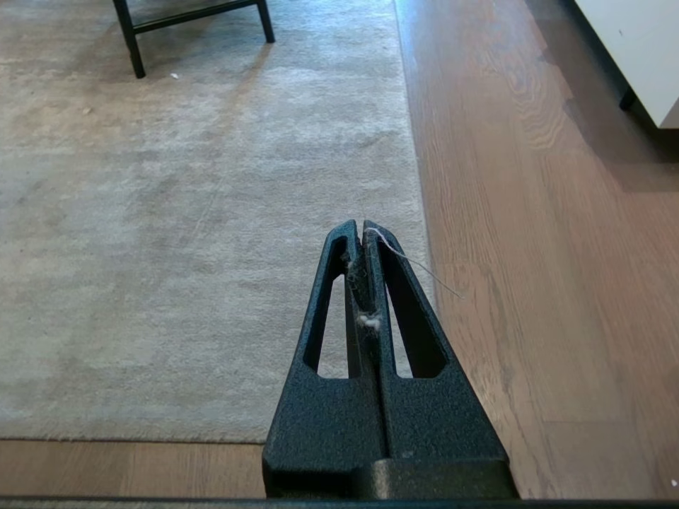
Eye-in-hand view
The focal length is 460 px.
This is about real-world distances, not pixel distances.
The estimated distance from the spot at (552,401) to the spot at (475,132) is 66.6 cm.
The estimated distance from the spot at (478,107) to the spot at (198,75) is 77.8 cm.
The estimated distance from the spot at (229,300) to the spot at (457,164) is 60.2 cm.
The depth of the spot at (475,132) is 112.7 cm.
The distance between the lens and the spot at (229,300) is 83.7 cm.
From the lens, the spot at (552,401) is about 72.8 cm away.
